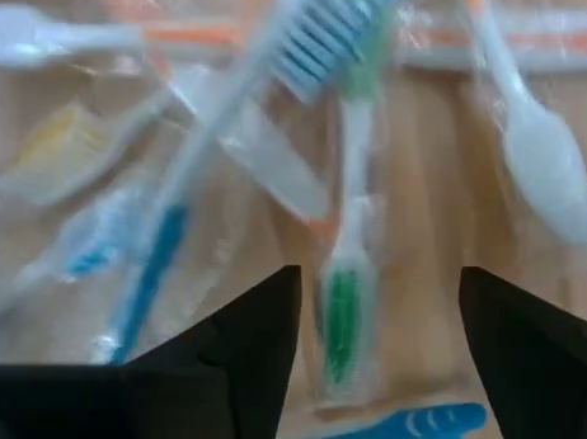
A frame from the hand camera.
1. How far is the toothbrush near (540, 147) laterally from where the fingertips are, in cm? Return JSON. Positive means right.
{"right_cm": 3.4}
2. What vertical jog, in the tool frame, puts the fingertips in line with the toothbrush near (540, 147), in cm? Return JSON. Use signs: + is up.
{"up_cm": 3.7}
